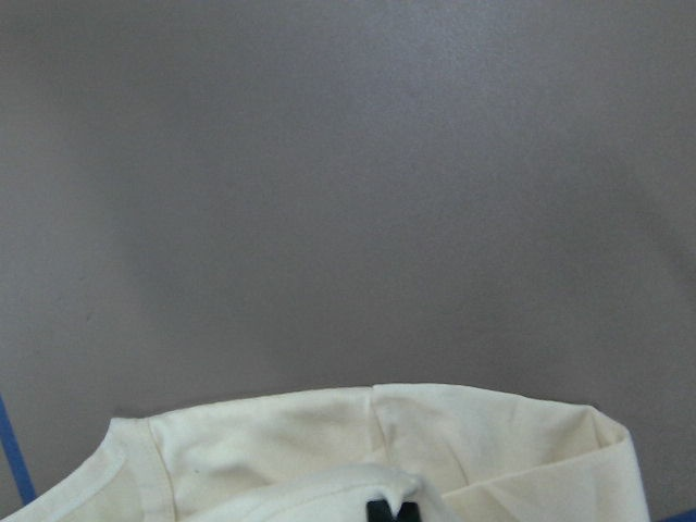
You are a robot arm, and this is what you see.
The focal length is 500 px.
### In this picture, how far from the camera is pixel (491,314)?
~21.2cm

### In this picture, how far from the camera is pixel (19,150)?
~28.1cm

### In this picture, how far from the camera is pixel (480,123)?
~21.9cm

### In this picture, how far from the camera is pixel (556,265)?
~20.7cm

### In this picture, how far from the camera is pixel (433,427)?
~21.0cm

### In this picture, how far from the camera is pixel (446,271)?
~21.8cm

